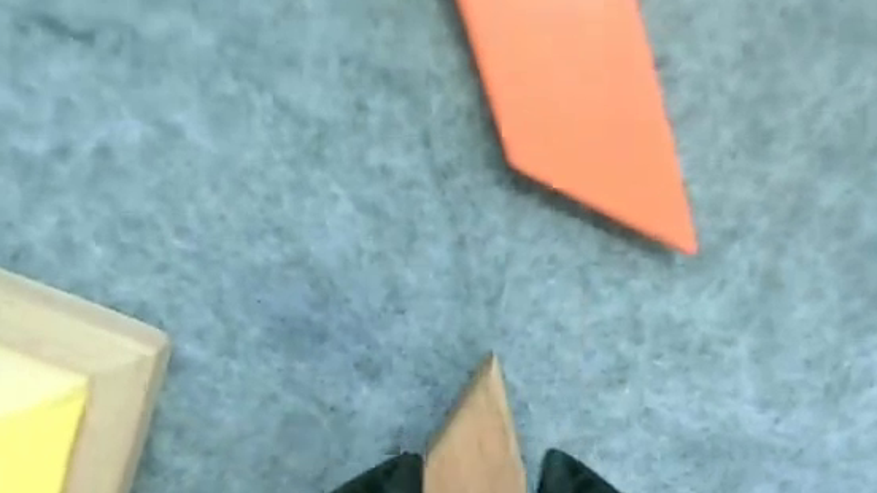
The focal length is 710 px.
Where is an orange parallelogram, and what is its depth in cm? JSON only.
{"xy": [555, 29], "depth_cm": 10.8}
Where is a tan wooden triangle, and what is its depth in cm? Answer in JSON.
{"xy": [467, 450], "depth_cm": 13.0}
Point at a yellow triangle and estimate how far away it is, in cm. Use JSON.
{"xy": [3, 463], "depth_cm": 13.3}
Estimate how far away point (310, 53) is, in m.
0.117
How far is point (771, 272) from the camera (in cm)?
12.9
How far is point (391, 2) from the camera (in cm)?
11.4
